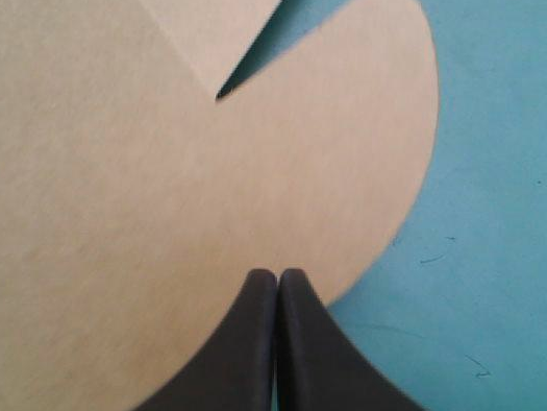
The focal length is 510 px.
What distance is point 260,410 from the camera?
0.225 feet

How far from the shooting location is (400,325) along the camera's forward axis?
25.2 centimetres

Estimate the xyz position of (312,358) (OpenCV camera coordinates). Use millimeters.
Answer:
(6, 24, 83)

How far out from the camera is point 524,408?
0.25 metres

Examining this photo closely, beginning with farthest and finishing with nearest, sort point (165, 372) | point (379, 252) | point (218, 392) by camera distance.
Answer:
point (379, 252), point (165, 372), point (218, 392)

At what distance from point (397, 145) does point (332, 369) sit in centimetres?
18.0

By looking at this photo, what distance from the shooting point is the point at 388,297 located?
0.830 feet

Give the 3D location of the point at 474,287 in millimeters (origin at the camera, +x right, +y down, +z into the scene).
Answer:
(97, 39, 255)

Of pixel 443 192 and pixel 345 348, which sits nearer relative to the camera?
pixel 345 348

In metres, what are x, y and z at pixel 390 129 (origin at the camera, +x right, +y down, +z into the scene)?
(0.055, -0.036, 0.242)

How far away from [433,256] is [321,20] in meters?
0.13

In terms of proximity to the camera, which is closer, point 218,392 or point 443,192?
point 218,392

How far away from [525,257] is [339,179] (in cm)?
10.5

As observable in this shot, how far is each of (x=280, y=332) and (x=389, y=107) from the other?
0.553 ft

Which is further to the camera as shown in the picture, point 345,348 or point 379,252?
point 379,252

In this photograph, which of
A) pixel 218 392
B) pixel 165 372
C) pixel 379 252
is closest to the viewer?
pixel 218 392

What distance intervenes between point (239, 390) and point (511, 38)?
254mm

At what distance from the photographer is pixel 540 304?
0.26 meters

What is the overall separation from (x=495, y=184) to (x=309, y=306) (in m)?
0.19

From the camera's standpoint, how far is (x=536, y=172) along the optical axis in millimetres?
259

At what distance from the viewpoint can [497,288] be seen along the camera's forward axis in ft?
0.84

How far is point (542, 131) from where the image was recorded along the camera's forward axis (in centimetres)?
26.1

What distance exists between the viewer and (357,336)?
251mm
